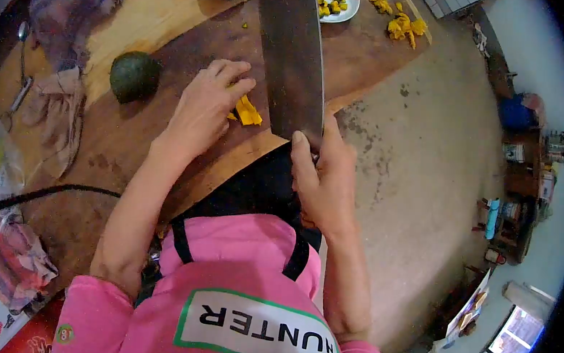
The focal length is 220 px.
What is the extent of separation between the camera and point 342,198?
21.9 cm

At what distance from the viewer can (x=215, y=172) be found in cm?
36.5

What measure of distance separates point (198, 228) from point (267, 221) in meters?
0.123

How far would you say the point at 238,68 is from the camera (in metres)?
0.266

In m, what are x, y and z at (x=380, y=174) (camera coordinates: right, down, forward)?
(0.555, -0.003, 1.158)

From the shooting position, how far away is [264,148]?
37.9 centimetres

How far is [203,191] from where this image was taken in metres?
0.365

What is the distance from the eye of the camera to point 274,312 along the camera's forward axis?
22.0 centimetres

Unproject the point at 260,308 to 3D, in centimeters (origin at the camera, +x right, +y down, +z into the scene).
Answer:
(-1.8, 14.8, 21.6)

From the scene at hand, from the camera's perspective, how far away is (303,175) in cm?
22.5

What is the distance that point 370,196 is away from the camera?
1171mm

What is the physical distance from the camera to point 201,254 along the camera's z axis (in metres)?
0.329

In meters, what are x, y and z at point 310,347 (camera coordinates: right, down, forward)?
(0.041, 0.190, 0.193)
